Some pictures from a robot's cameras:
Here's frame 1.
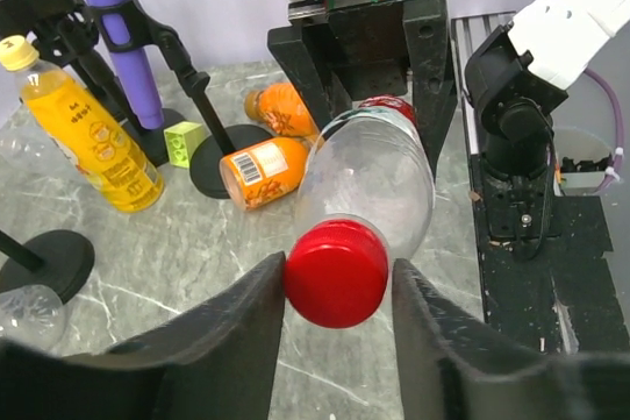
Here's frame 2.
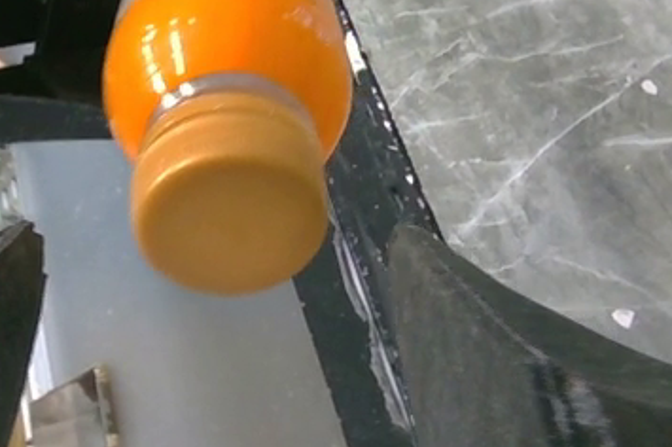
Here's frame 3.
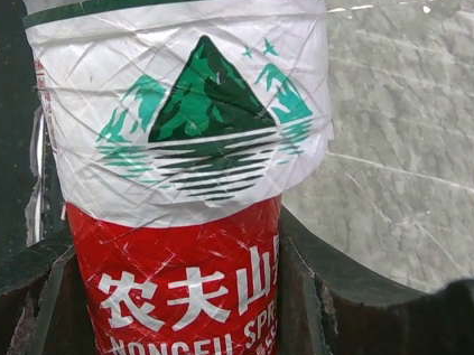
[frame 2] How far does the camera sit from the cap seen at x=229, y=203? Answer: about 14.1 cm
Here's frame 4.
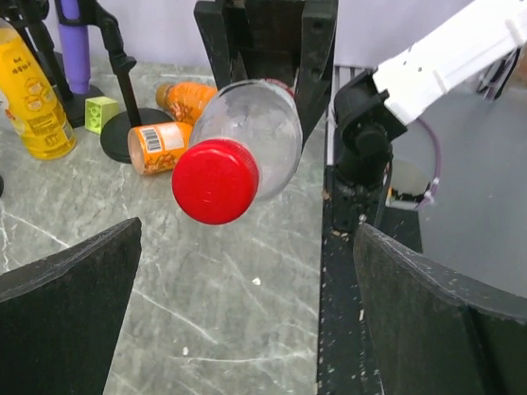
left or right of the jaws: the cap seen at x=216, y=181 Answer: left
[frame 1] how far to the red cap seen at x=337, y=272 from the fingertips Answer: about 1.7 cm
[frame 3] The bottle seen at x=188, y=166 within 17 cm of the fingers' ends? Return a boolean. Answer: true
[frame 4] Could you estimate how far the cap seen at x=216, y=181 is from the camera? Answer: about 13.3 cm
